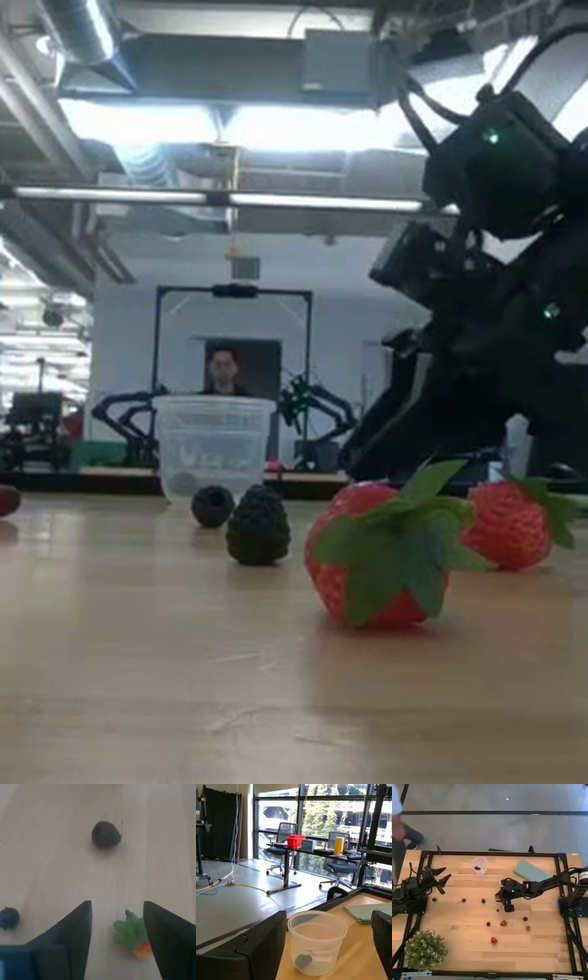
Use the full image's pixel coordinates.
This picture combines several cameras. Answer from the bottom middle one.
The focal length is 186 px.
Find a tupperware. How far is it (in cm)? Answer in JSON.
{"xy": [316, 940], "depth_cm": 28.6}
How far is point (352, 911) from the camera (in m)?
0.600
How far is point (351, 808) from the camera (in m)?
3.390
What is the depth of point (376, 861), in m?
1.120
